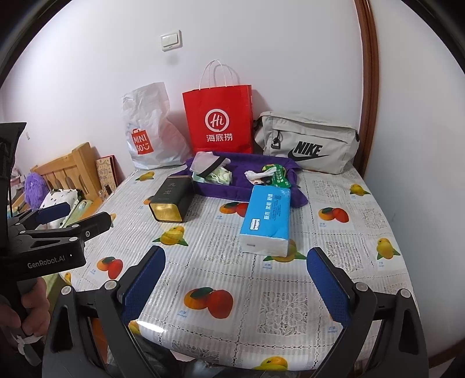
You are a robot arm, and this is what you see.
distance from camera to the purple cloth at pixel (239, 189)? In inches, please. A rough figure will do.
around 18 in
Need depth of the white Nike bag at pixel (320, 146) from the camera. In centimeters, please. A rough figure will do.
around 53 cm
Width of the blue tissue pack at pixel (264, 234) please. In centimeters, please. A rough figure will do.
around 8 cm
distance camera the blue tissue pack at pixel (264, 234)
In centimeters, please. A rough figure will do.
around 31 cm
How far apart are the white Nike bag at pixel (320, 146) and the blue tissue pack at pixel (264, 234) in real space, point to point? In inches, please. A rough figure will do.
around 15 in
